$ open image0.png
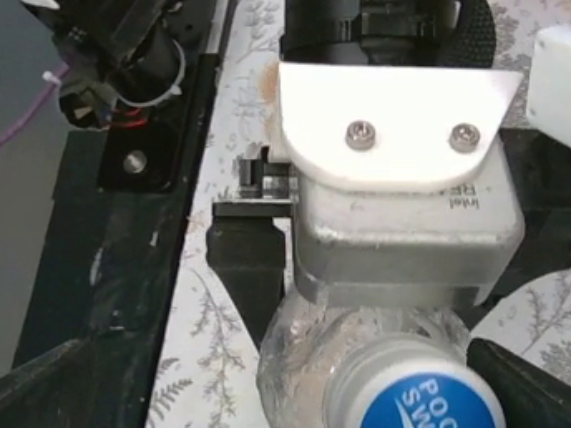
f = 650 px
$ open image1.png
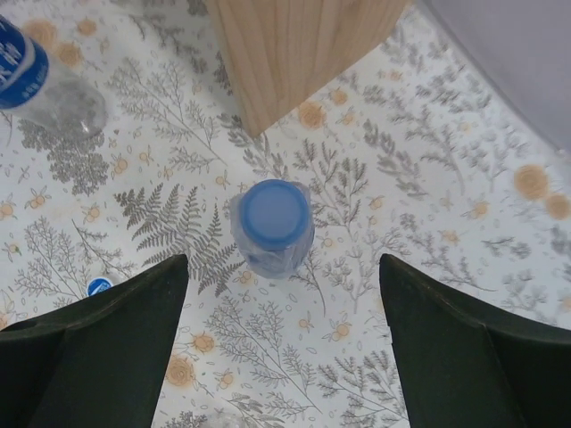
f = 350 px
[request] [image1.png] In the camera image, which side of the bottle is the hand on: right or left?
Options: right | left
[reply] right
